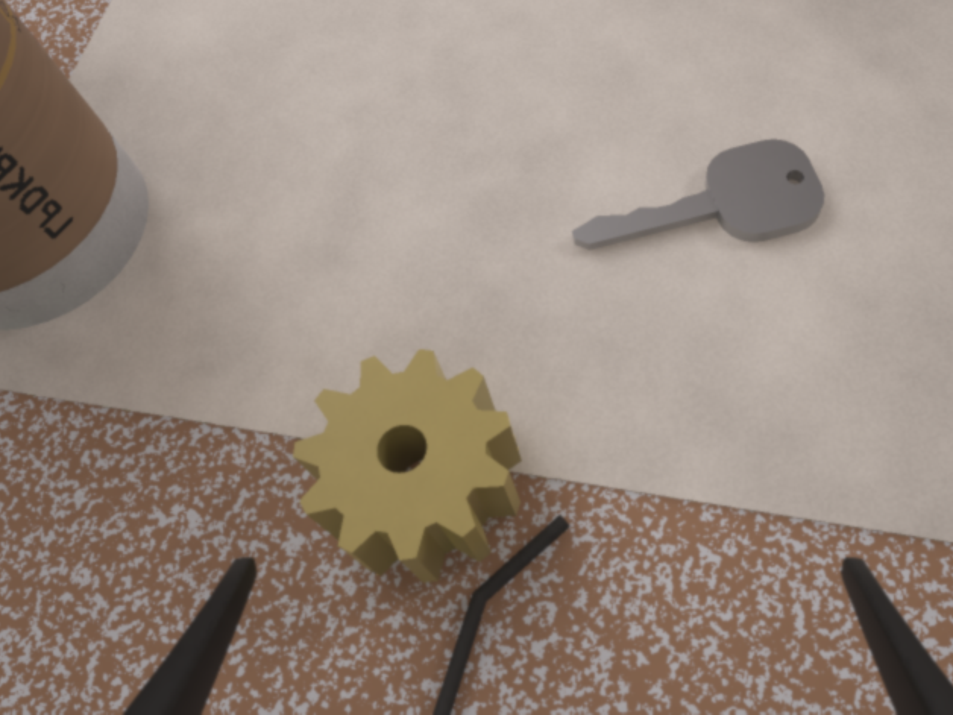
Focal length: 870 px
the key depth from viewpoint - 20.0 cm
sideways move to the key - Right by 4.1 cm
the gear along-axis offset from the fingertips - 4.7 cm
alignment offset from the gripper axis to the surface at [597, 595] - Right by 0.9 cm / down by 3.4 cm
